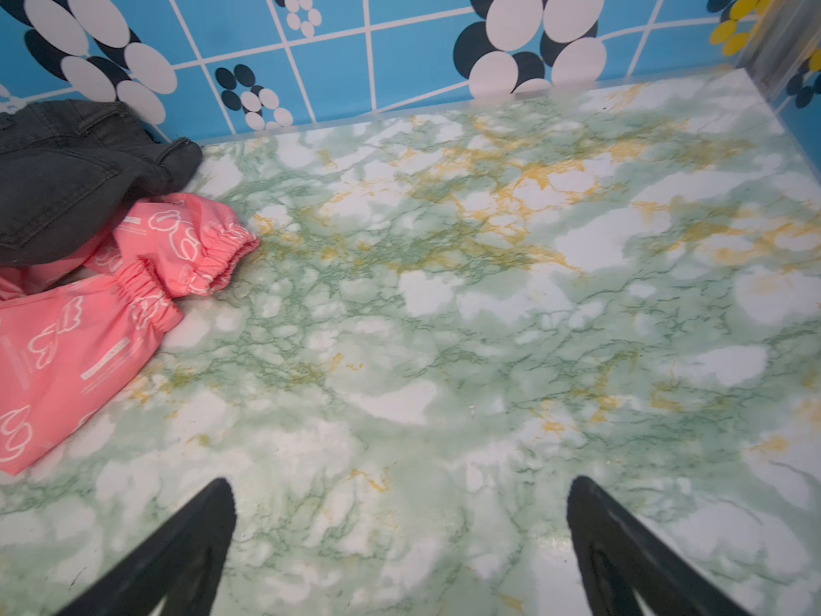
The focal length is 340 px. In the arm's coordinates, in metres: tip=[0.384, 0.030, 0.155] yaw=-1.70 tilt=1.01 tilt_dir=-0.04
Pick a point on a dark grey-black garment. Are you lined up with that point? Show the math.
Dark grey-black garment: at (0, 189)
Where the gripper would land if lowered straight down: (425, 506)
Error right in the image ~ -0.368 m
Error up in the image ~ 0.237 m
Image right, in the arm's axes = (cos(yaw), sin(yaw)) = (cos(-1.70), sin(-1.70)) = (-0.129, -0.992)
Image up, in the arm's axes = (-sin(yaw), cos(yaw)) = (0.992, -0.129)
Move = error right * image right + error up * image up = -0.368 * (-0.129, -0.992) + 0.237 * (0.992, -0.129) = (0.283, 0.334) m
New position = tip + move = (0.384, 0.030) + (0.283, 0.334) = (0.667, 0.364) m
Distance to move = sqrt(0.283**2 + 0.334**2) = 0.438 m
Lined up (within 0.02 m)? 0.438 >= 0.02, so no
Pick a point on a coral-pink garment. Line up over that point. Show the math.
Coral-pink garment: at (0, 362)
Where the gripper would land if lowered straight down: (425, 506)
Error right in the image ~ -0.339 m
Error up in the image ~ 0.099 m
Image right, in the arm's axes = (cos(yaw), sin(yaw)) = (cos(-1.70), sin(-1.70)) = (-0.129, -0.992)
Image up, in the arm's axes = (-sin(yaw), cos(yaw)) = (0.992, -0.129)
Move = error right * image right + error up * image up = -0.339 * (-0.129, -0.992) + 0.099 * (0.992, -0.129) = (0.142, 0.324) m
New position = tip + move = (0.384, 0.030) + (0.142, 0.324) = (0.526, 0.354) m
Distance to move = sqrt(0.142**2 + 0.324**2) = 0.354 m
Lined up before moving (within 0.02 m)? 0.354 >= 0.02, so no
